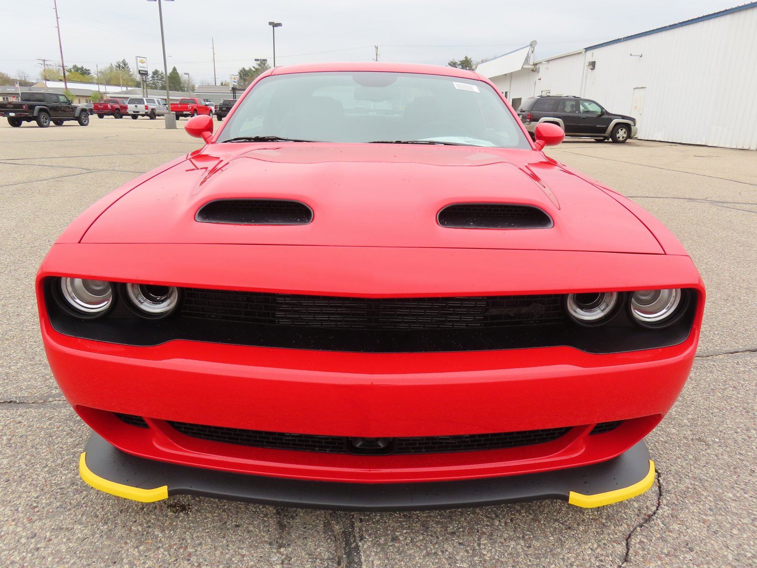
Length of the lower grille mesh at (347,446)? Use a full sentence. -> Measured along its longest side, the lower grille mesh at (347,446) is about 1.11 m.
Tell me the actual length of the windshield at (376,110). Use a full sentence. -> Measured along its longest side, the windshield at (376,110) is about 1.25 m.
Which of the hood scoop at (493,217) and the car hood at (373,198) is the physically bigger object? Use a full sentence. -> When sizing up the hood scoop at (493,217) and the car hood at (373,198), the larger one is the car hood.
